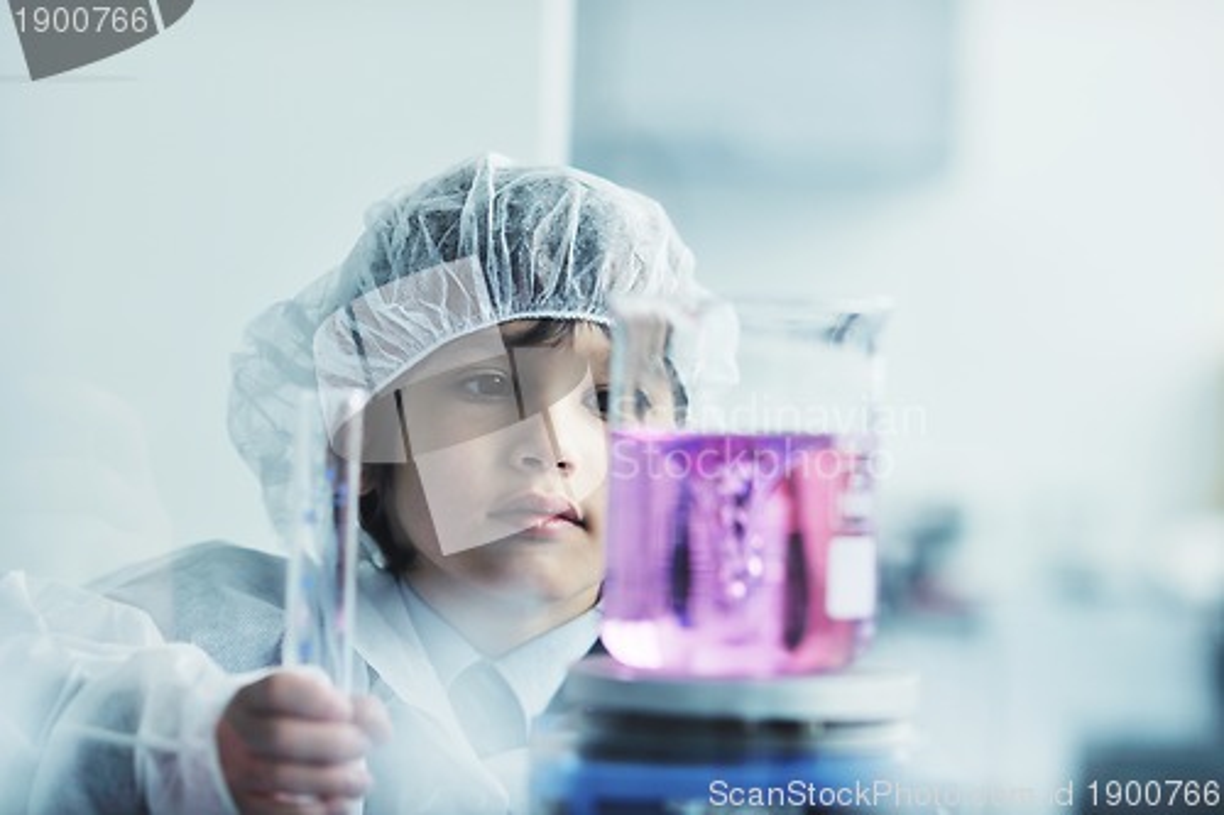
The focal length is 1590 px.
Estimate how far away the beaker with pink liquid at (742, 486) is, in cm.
83.0
